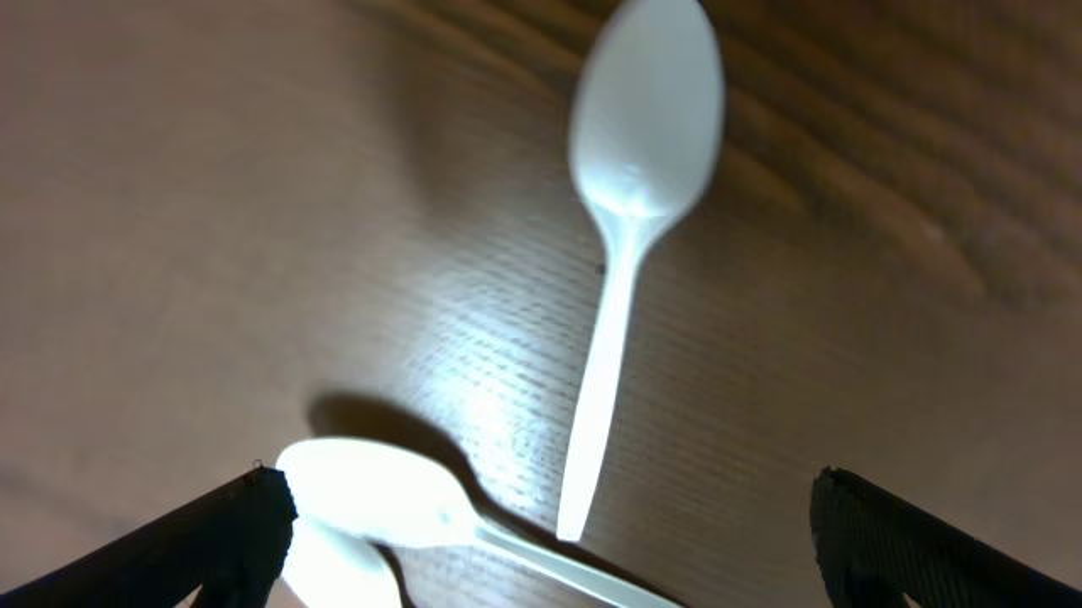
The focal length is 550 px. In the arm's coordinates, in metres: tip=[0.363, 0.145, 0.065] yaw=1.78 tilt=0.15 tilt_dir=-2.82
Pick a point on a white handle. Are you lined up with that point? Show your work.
White handle: pixel (592, 424)
Going straight down, the gripper lands at: (546, 339)
Gap right in the image ≈ 0.014 m
Gap up in the image ≈ -0.030 m
Image right, in the arm's axes = (cos(yaw), sin(yaw)) = (cos(1.78), sin(1.78)) = (-0.208, 0.978)
Image up, in the arm's axes = (-sin(yaw), cos(yaw)) = (-0.978, -0.208)
Move = gap right · image right + gap up · image up = 0.014 · (-0.208, 0.978) + (-0.030) · (-0.978, -0.208) = (0.026, 0.020) m
Goal = tip + move = (0.363, 0.145) + (0.026, 0.020) = (0.389, 0.165) m
Distance to move = √(0.026² + 0.020²) = 0.033 m
Lined up (within 0.02 m)? 0.033 ≥ 0.02, so no
